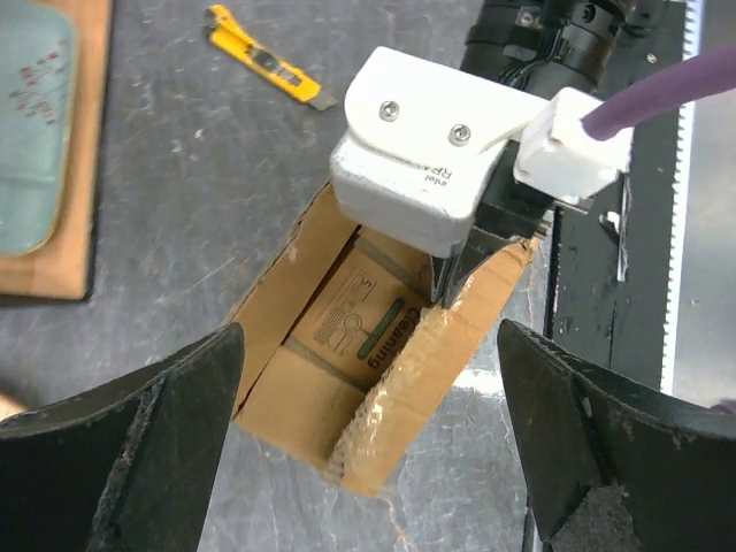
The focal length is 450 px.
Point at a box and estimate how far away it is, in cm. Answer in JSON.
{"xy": [353, 359], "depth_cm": 31.1}
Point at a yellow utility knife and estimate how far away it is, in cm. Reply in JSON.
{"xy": [225, 33], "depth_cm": 42.4}
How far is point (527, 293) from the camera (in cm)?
44.4
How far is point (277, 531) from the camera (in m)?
0.43
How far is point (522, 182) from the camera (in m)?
0.12
